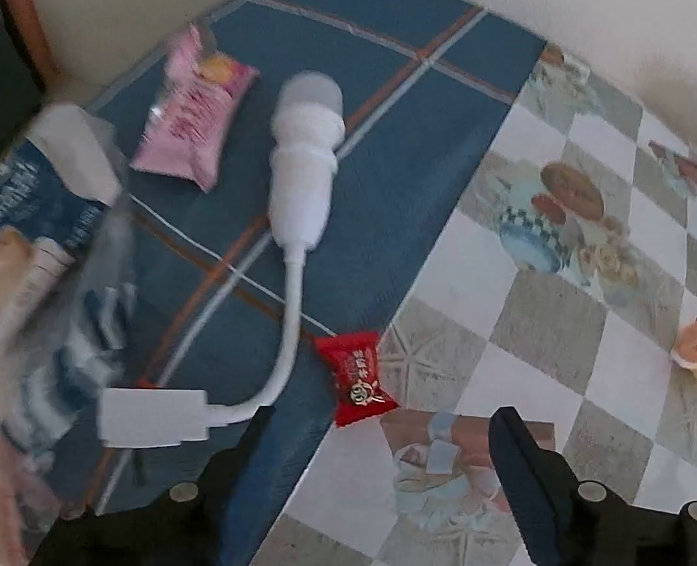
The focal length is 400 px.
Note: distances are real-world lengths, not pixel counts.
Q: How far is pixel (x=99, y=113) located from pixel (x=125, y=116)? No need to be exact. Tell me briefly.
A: Best guess: 3 cm.
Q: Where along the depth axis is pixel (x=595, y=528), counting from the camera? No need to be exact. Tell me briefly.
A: Somewhere near 5 cm.
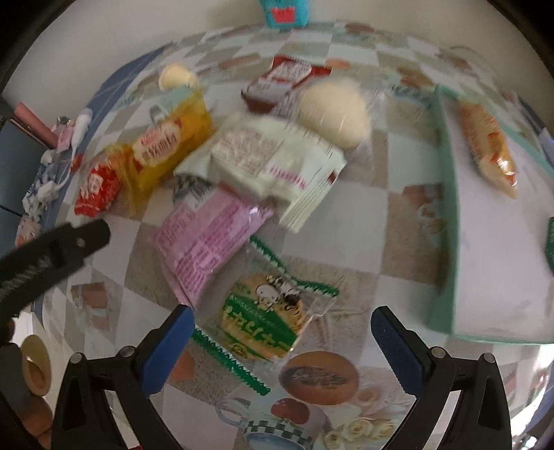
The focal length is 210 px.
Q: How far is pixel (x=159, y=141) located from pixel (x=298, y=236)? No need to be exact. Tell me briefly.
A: Best guess: 13 cm.
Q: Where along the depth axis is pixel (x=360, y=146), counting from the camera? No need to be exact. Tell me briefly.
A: Somewhere near 15 cm.
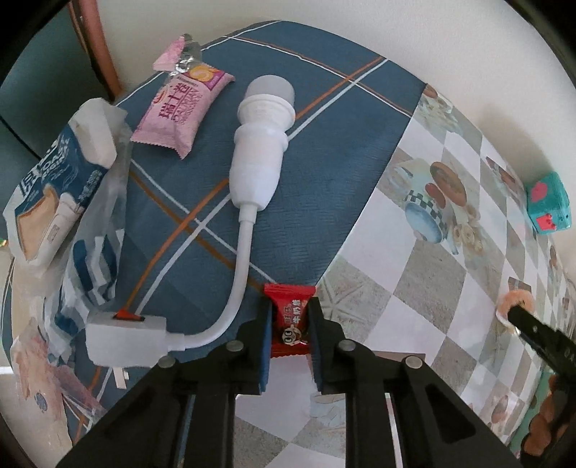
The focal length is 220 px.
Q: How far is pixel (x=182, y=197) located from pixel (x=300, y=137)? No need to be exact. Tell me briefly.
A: Best guess: 10 cm.
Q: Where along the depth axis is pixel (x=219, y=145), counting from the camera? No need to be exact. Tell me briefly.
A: Somewhere near 15 cm.
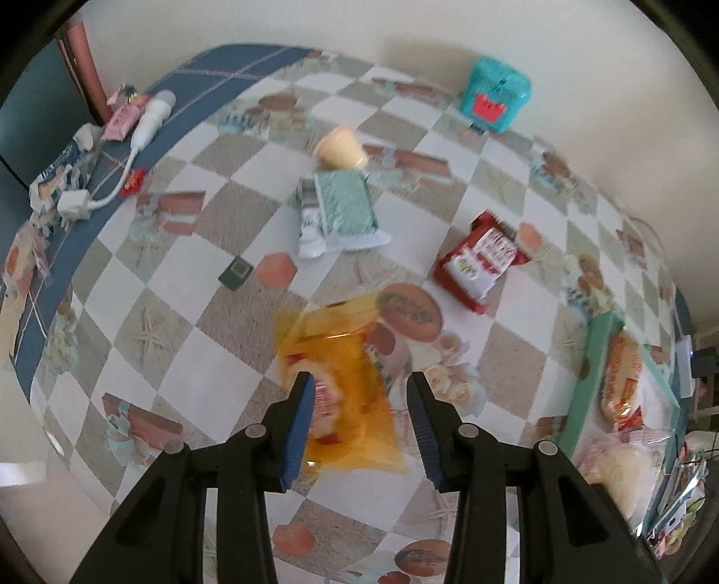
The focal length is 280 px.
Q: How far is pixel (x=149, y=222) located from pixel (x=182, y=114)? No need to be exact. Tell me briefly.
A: Best guess: 19 cm.
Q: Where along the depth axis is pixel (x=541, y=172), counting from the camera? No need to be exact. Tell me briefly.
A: Somewhere near 28 cm.
